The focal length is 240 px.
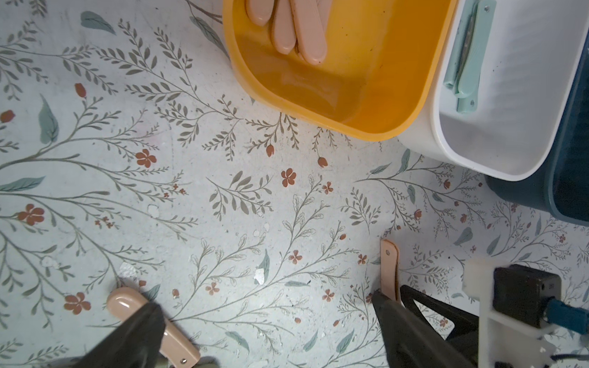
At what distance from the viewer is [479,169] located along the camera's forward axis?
0.222 metres

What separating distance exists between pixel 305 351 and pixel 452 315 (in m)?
0.157

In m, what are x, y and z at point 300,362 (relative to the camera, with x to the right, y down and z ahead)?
(0.006, 0.188, 0.268)

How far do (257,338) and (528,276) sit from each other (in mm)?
230

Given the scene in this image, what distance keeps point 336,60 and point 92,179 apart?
23.4cm

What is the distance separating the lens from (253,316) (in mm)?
241

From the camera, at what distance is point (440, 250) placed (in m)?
0.310

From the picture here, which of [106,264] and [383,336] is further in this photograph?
[106,264]

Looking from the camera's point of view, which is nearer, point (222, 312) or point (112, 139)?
point (112, 139)

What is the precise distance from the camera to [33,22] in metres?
0.153

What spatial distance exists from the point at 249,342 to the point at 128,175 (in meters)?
0.193

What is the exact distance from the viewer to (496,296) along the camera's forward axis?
0.186 m

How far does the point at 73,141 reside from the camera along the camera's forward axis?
0.170m

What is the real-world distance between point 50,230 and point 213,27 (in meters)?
0.201

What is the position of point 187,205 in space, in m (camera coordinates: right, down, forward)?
(-0.096, 0.017, 0.204)

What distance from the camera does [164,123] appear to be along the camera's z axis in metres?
0.189

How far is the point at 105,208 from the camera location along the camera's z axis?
18.3 centimetres

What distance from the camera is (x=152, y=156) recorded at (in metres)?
0.190

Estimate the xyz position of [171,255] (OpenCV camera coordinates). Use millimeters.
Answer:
(-111, 61, 206)

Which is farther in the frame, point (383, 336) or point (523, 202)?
point (523, 202)

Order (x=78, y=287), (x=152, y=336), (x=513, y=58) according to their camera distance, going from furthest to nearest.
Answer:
(x=513, y=58) > (x=78, y=287) > (x=152, y=336)

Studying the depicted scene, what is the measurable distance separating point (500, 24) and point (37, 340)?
536mm

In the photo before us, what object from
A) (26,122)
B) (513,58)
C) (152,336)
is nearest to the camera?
(152,336)
